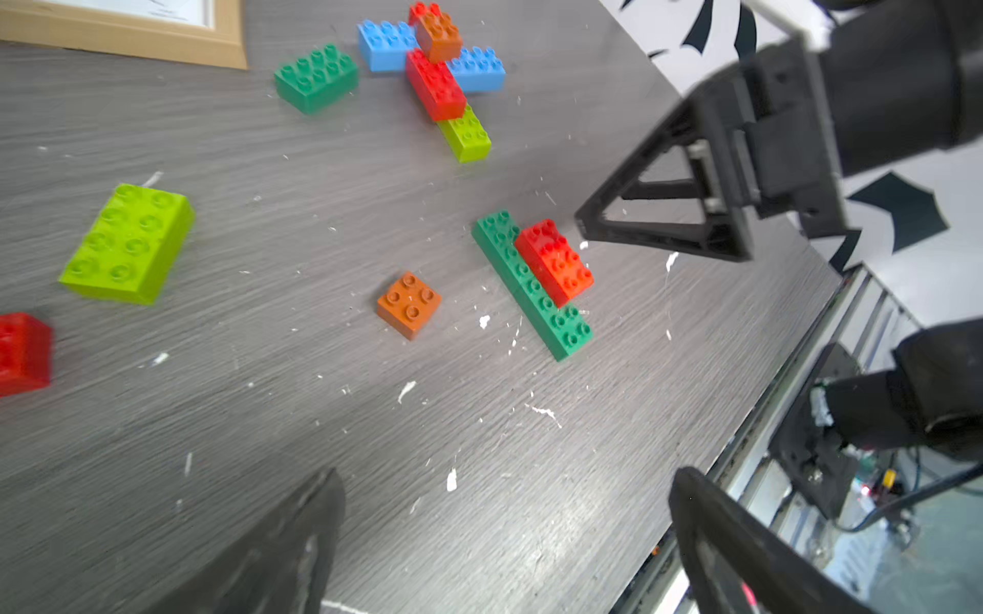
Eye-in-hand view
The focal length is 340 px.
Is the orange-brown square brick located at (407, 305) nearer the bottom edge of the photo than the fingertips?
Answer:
Nope
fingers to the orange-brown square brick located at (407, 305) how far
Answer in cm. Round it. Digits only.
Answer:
16
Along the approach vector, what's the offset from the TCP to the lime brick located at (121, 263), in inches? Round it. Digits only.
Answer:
4
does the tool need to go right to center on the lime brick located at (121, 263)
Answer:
Nope
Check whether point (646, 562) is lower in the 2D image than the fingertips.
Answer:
Yep
